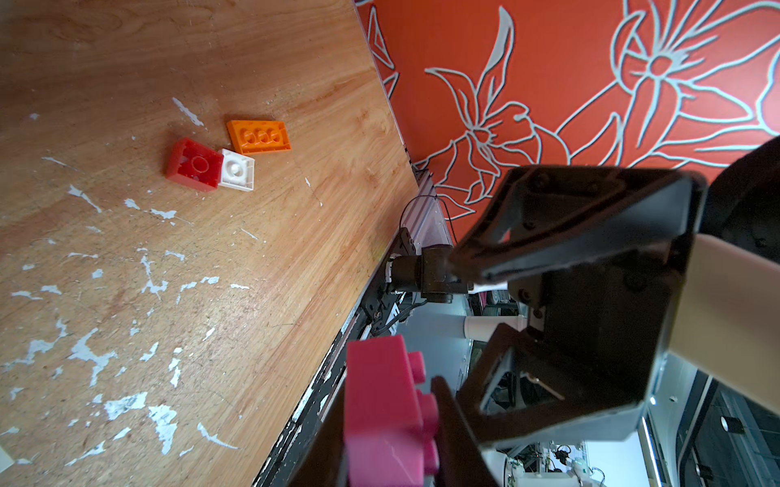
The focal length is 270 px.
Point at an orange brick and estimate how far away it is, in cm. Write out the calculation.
Pixel: (256, 136)
Endpoints: (230, 137), (288, 137)
Apparent size = 288 - 230 = 58 px
Actual size ≈ 6.5 cm
Distance = focal length · actual size / apparent size = 270 · 6.5 / 58 = 30.3 cm
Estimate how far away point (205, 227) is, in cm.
25.2
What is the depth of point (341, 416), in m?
0.07
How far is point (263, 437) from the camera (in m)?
0.28
